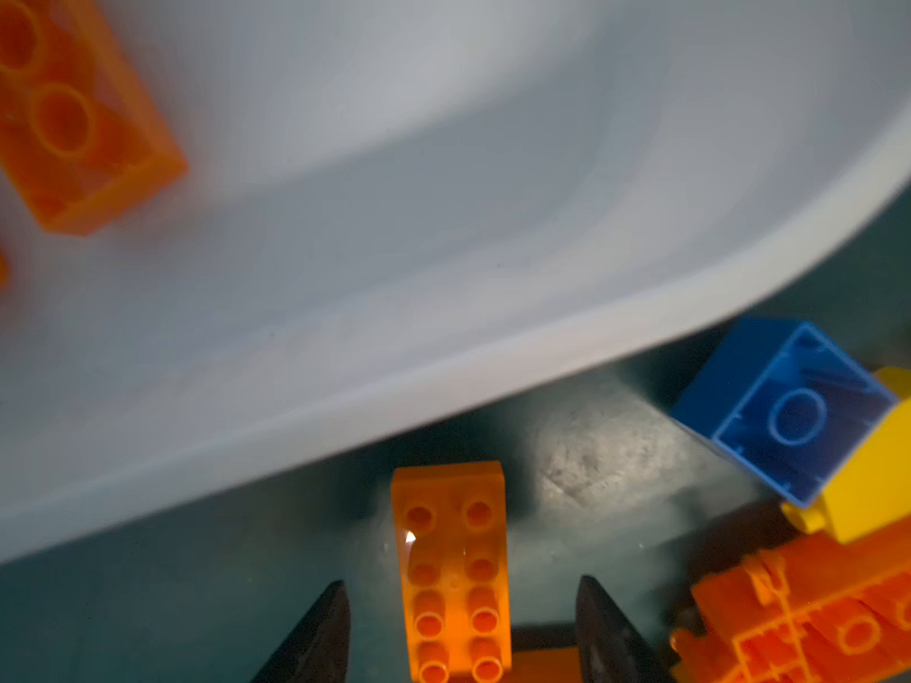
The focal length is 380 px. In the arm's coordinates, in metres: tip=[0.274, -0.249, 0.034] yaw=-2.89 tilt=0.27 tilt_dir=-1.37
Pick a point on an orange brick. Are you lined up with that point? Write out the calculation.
Orange brick: pixel (447, 499)
Spot straight below the gripper: (456, 551)
Offset right in the picture ≈ -0.003 m
Offset up in the picture ≈ 0.014 m
Picture right, in the arm's axes = (cos(yaw), sin(yaw)) = (cos(-2.89), sin(-2.89)) = (-0.969, -0.249)
Picture up, in the arm's axes = (-sin(yaw), cos(yaw)) = (0.249, -0.969)
Move = offset right * picture right + offset up * picture up = -0.003 * (-0.969, -0.249) + 0.014 * (0.249, -0.969) = (0.006, -0.013) m
Goal = tip + move = (0.274, -0.249) + (0.006, -0.013) = (0.280, -0.262) m
Length of the move = sqrt(0.006^2 + (-0.013)^2) = 0.014 m
Lined up (within 0.02 m)? 0.014 < 0.02, so yes
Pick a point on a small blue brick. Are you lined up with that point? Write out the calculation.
Small blue brick: pixel (784, 404)
Spot straight below the gripper: (456, 551)
Offset right in the picture ≈ 0.082 m
Offset up in the picture ≈ 0.042 m
Picture right, in the arm's axes = (cos(yaw), sin(yaw)) = (cos(-2.89), sin(-2.89)) = (-0.969, -0.249)
Picture up, in the arm's axes = (-sin(yaw), cos(yaw)) = (0.249, -0.969)
Move = offset right * picture right + offset up * picture up = 0.082 * (-0.969, -0.249) + 0.042 * (0.249, -0.969) = (-0.069, -0.061) m
Goal = tip + move = (0.274, -0.249) + (-0.069, -0.061) = (0.205, -0.310) m
Length of the move = sqrt((-0.069)^2 + (-0.061)^2) = 0.092 m
Lined up (within 0.02 m)? 0.092 >= 0.02, so no
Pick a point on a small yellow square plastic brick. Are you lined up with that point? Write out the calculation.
Small yellow square plastic brick: pixel (910, 465)
Spot straight below the gripper: (456, 551)
Offset right in the picture ≈ 0.121 m
Offset up in the picture ≈ 0.026 m
Picture right, in the arm's axes = (cos(yaw), sin(yaw)) = (cos(-2.89), sin(-2.89)) = (-0.969, -0.249)
Picture up, in the arm's axes = (-sin(yaw), cos(yaw)) = (0.249, -0.969)
Move = offset right * picture right + offset up * picture up = 0.121 * (-0.969, -0.249) + 0.026 * (0.249, -0.969) = (-0.111, -0.055) m
Goal = tip + move = (0.274, -0.249) + (-0.111, -0.055) = (0.163, -0.304) m
Length of the move = sqrt((-0.111)^2 + (-0.055)^2) = 0.124 m
Lined up (within 0.02 m)? 0.124 >= 0.02, so no
